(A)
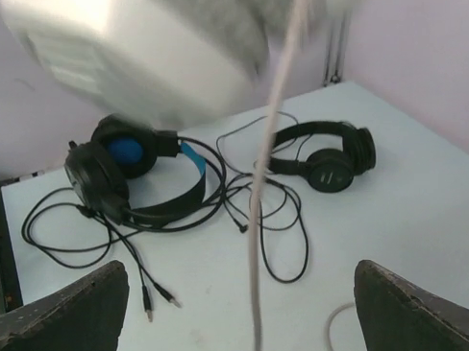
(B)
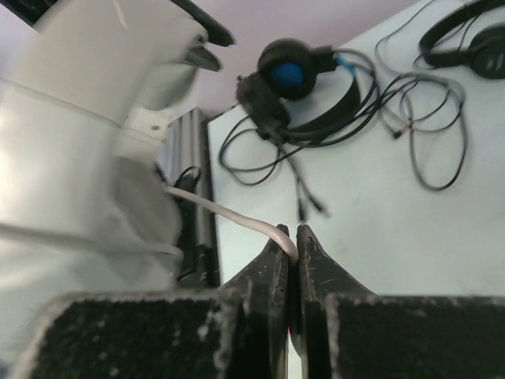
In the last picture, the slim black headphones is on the right.
